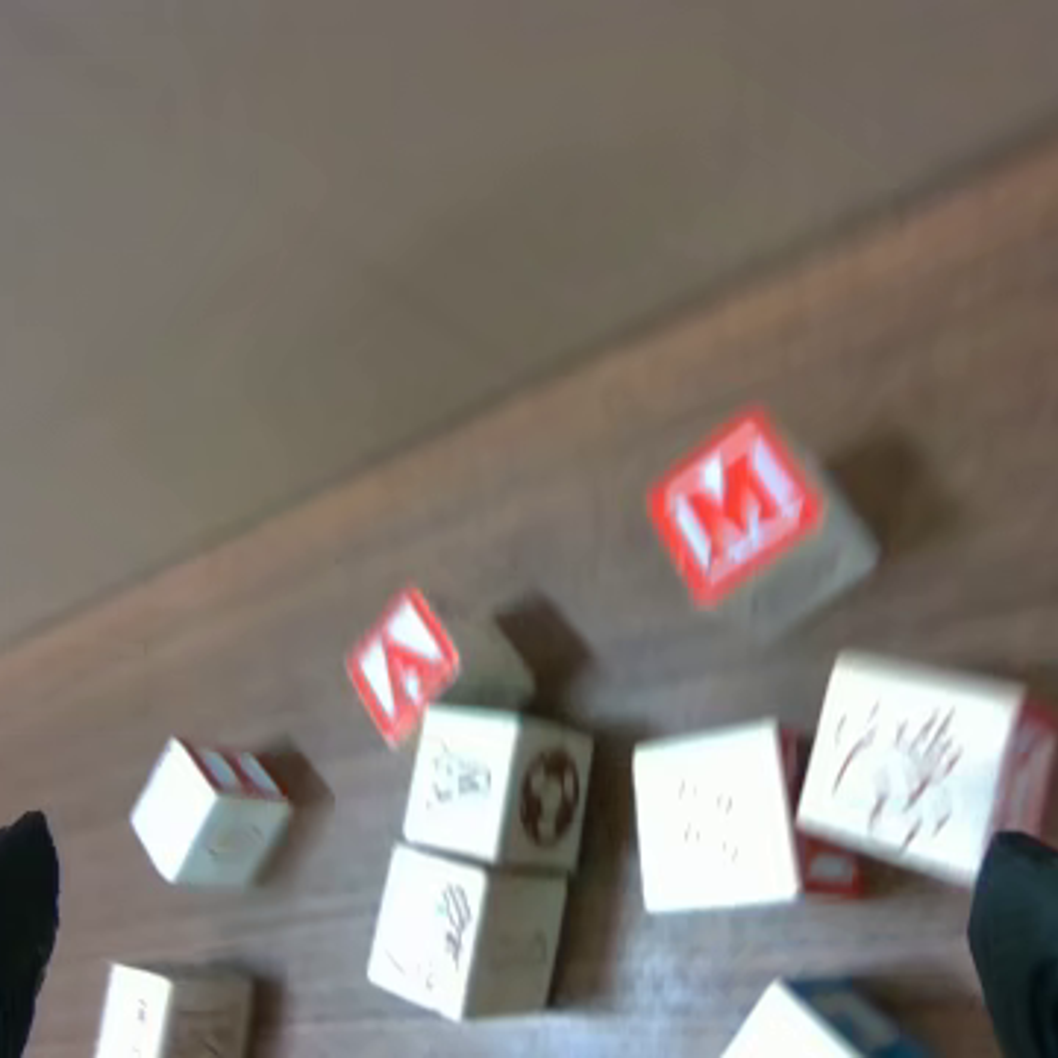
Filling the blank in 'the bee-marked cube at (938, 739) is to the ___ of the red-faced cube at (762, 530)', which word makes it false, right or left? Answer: left
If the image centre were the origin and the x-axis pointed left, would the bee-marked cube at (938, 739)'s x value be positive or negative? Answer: negative
